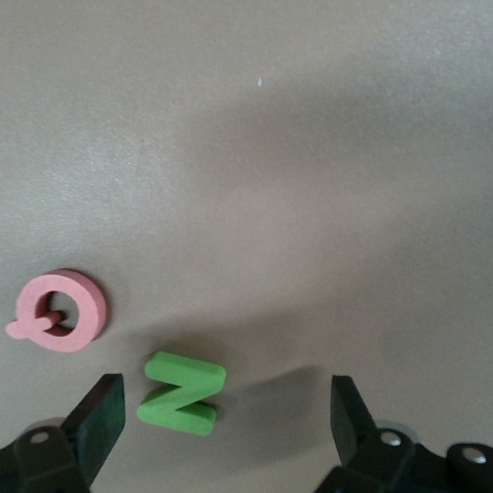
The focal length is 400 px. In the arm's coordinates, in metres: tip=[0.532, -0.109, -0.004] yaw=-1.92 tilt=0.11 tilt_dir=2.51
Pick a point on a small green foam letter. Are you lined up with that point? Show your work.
Small green foam letter: pixel (172, 406)
Spot straight below the gripper: (227, 396)
Gap right in the image ≈ -0.022 m
Gap up in the image ≈ 0.001 m
Image right, in the arm's axes = (cos(yaw), sin(yaw)) = (cos(-1.92), sin(-1.92)) = (-0.342, -0.940)
Image up, in the arm's axes = (-sin(yaw), cos(yaw)) = (0.940, -0.342)
Move = gap right × image right + gap up × image up = -0.022 × (-0.342, -0.940) + 0.001 × (0.940, -0.342) = (0.008, 0.020) m
Target = tip + move = (0.532, -0.109) + (0.008, 0.020) = (0.540, -0.089) m
Distance to move = √(0.008² + 0.020²) = 0.022 m
Lined up (within 0.02 m)? 0.022 ≥ 0.02, so no
